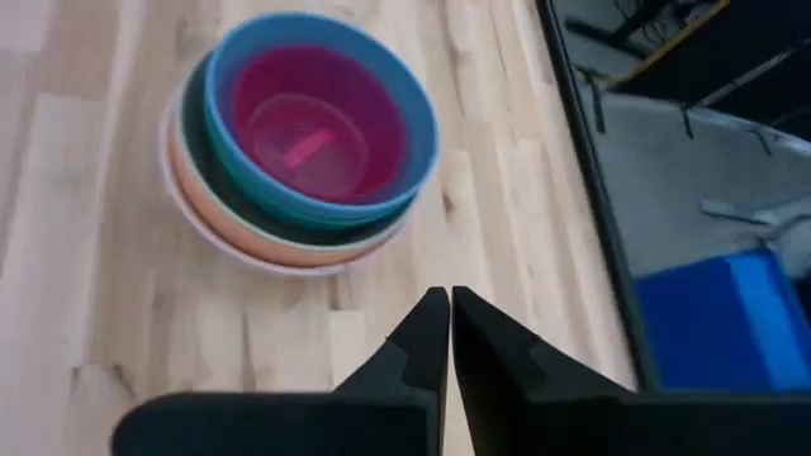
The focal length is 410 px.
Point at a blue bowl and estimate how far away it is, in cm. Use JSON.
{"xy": [274, 31], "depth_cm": 27.0}
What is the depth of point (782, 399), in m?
0.035
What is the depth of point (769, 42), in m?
2.177
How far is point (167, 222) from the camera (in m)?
0.328
